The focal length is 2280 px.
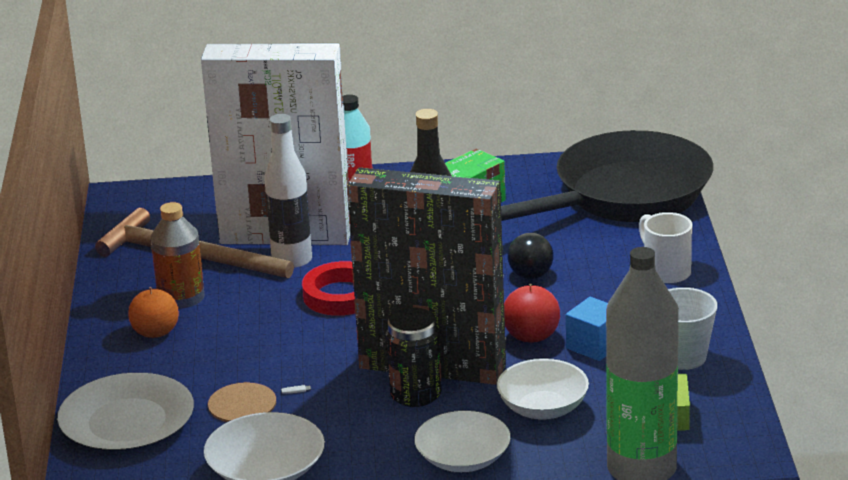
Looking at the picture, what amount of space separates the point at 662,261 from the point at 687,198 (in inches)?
7.69

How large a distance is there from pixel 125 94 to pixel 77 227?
8.660 ft

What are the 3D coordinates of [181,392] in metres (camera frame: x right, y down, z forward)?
(-0.324, 0.204, 3.054)

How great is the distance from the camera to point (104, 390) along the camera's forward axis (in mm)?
3075

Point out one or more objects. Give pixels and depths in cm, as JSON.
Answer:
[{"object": "bottle", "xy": [177, 257], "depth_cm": 323.3}]

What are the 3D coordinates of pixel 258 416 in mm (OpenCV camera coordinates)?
(-215, 229, 2967)

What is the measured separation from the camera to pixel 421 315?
3.002 metres

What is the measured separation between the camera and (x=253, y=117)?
3.320 meters

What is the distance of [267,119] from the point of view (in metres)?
3.319

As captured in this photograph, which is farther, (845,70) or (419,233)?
(845,70)

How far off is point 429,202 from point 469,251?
0.085 meters

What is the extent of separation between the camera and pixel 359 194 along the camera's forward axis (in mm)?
2977

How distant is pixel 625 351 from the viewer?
276.4 cm

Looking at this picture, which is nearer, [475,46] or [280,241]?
[280,241]

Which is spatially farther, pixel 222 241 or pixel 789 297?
pixel 789 297

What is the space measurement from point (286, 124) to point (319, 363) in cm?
36.4

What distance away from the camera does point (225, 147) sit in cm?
334.9

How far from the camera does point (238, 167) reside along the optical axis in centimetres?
336.4
